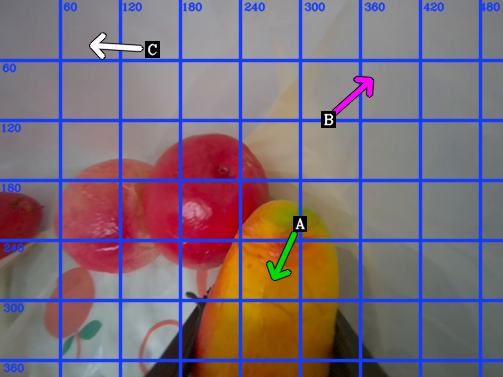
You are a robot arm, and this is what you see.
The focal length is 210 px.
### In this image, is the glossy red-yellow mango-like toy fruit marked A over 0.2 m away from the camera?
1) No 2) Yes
1

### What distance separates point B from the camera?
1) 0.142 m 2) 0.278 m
1

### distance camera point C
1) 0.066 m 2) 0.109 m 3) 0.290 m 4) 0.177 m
3

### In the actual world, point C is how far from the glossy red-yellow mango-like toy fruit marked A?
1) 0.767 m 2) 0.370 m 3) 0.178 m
2

